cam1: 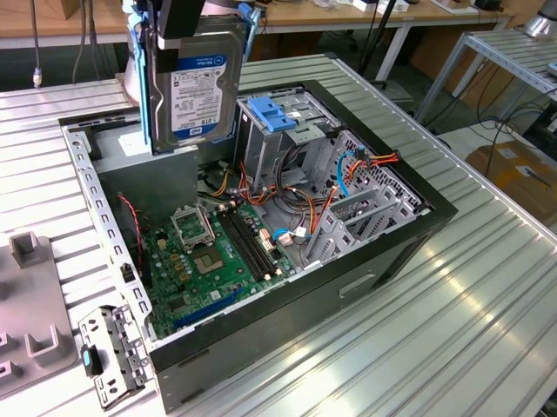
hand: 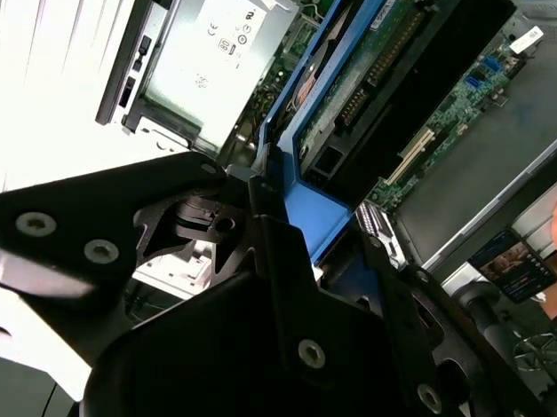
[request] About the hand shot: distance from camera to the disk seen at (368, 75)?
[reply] 11.7 centimeters
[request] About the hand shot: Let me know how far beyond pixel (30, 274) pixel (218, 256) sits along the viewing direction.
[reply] 4.9 centimeters
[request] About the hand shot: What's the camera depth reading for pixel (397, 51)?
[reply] 11.0 centimeters
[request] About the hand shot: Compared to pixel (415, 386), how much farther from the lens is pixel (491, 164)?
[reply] 27.9 centimeters
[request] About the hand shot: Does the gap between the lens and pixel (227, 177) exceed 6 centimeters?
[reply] yes
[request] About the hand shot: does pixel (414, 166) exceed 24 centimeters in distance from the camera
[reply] yes
